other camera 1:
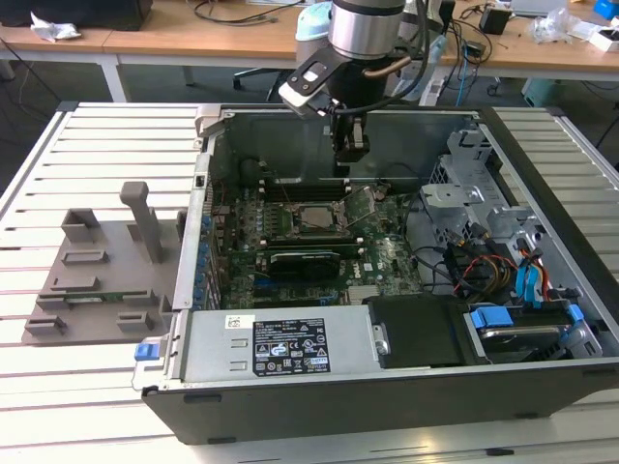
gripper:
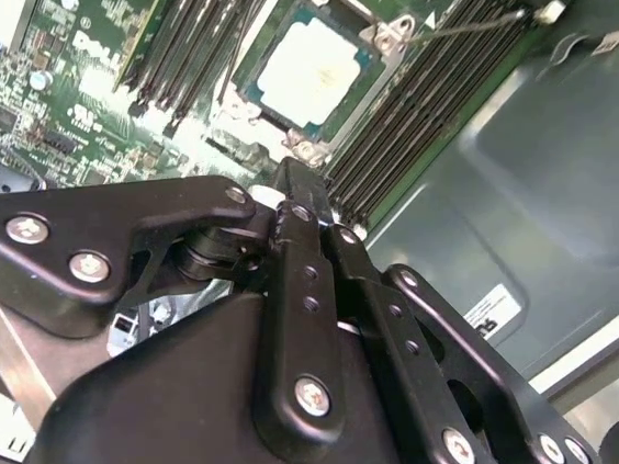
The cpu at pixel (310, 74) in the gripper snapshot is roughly 45 mm across.
